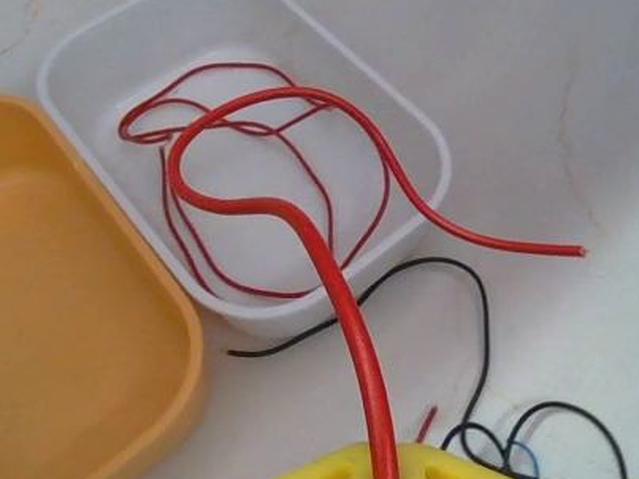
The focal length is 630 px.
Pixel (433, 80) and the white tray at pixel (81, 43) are 24 centimeters apart.
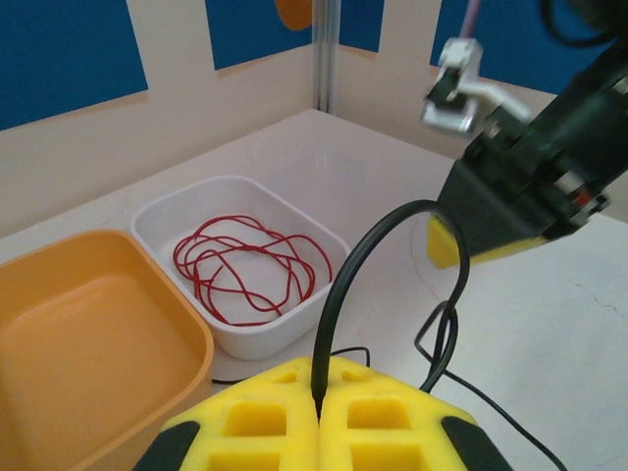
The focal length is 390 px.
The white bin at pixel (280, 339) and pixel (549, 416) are 25 centimeters apart.
